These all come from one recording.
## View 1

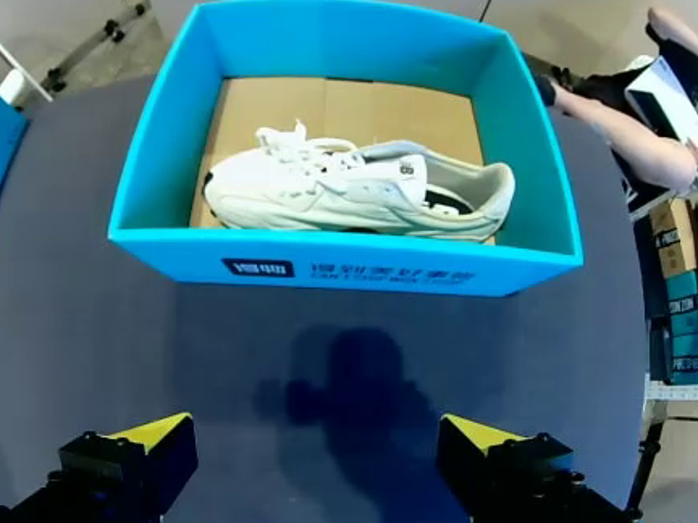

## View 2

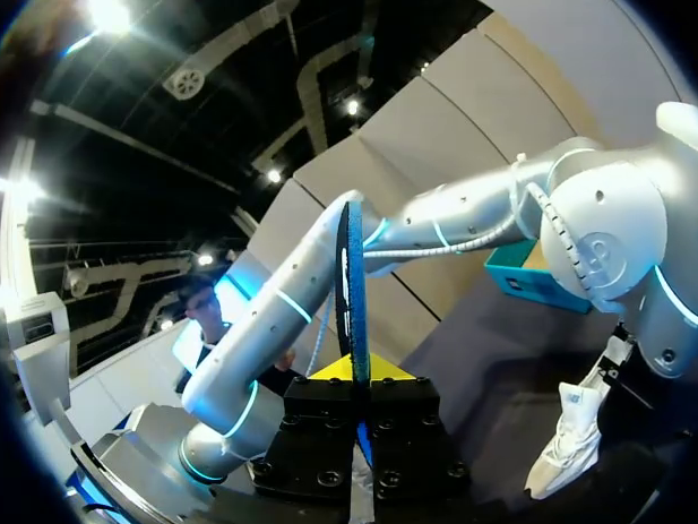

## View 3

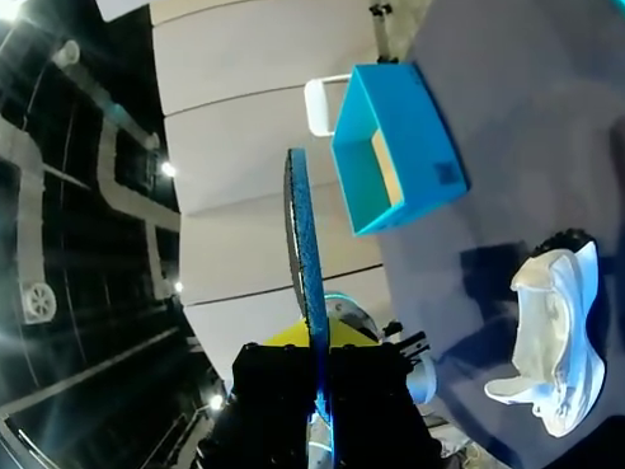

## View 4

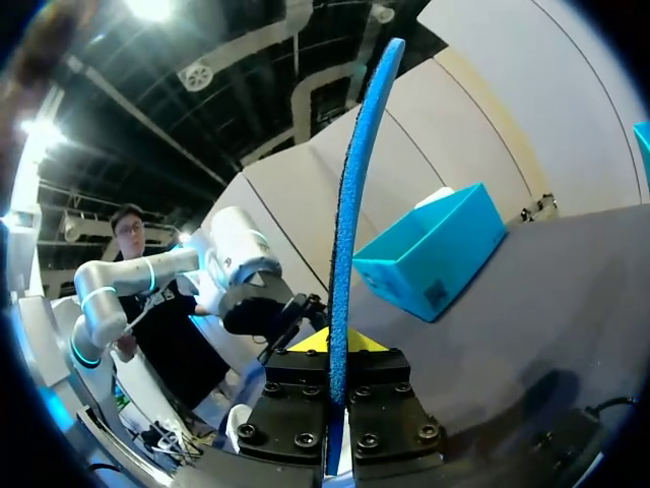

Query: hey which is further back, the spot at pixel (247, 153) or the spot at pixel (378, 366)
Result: It's the spot at pixel (247, 153).
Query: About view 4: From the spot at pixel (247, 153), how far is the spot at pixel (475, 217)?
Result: Close to 614.4 cm.
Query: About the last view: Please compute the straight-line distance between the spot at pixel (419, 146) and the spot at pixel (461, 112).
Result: Around 58.9 cm.
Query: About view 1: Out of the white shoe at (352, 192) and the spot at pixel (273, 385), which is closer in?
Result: The white shoe at (352, 192).
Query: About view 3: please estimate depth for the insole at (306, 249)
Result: The camera is 10.3 cm from the insole at (306, 249).
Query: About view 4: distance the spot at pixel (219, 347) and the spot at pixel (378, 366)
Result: 217.5 cm
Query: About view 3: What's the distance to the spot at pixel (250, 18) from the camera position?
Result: 150.6 cm, roughly.
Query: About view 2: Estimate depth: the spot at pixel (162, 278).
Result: Close to 532.0 cm.
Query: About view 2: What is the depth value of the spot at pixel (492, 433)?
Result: Roughly 35.7 cm from the viewpoint.
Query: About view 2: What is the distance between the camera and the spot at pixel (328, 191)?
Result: The camera is 164.8 cm from the spot at pixel (328, 191).
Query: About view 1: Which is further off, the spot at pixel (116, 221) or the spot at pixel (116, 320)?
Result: The more distant is the spot at pixel (116, 320).
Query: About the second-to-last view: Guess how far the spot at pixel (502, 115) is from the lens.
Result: About 29.2 cm from the camera.
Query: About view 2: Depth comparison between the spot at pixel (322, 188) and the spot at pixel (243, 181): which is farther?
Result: the spot at pixel (243, 181)
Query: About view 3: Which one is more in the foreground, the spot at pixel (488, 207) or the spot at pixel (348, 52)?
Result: Going with the spot at pixel (488, 207).
